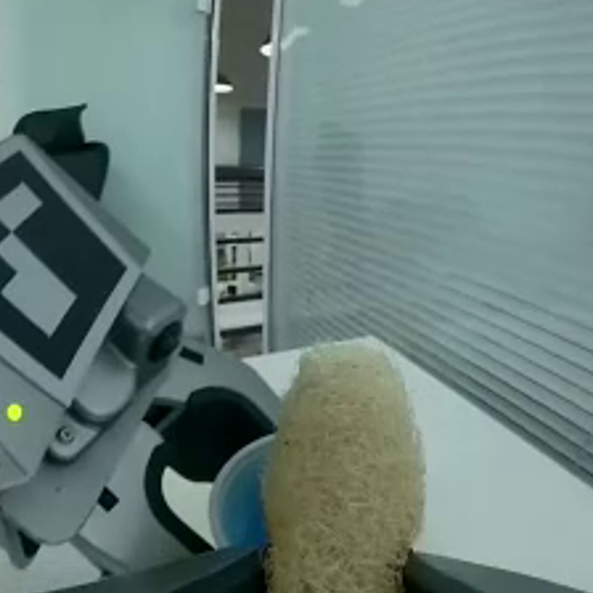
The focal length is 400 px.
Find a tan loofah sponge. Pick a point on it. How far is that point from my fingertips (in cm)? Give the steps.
Where the fingertips would meet: pixel (315, 532), depth ≈ 10.7 cm
Tan loofah sponge: pixel (345, 501), depth ≈ 9.2 cm
Forward = object depth - fingertip depth = 9.2 - 10.7 = -1.5 cm
Right of the fingertips ≈ 0.8 cm
Down from the fingertips ≈ -1.5 cm
Straight-line distance = √(forward² + right² + down²) = √((-1.5)² + 0.8² + (-1.5)²) = 2.3 cm
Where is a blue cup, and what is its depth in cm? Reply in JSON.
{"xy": [242, 491], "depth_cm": 15.9}
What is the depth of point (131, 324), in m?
0.12
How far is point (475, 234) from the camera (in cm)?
48.5
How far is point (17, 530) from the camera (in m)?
0.09
